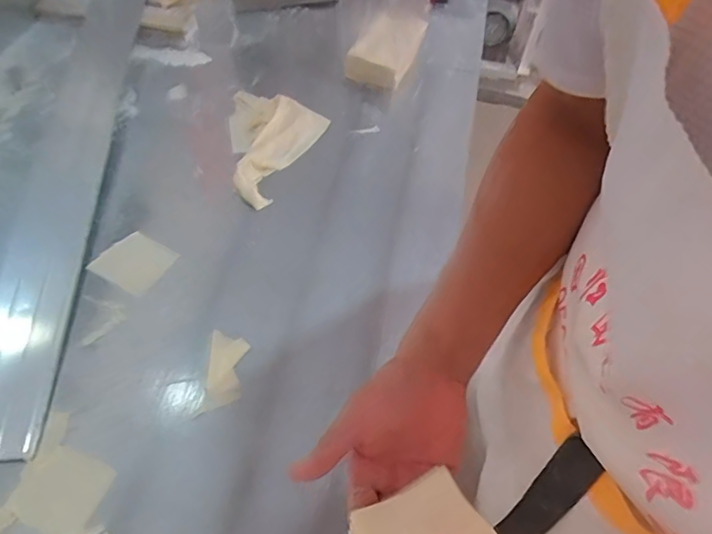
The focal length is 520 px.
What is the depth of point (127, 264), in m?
0.663
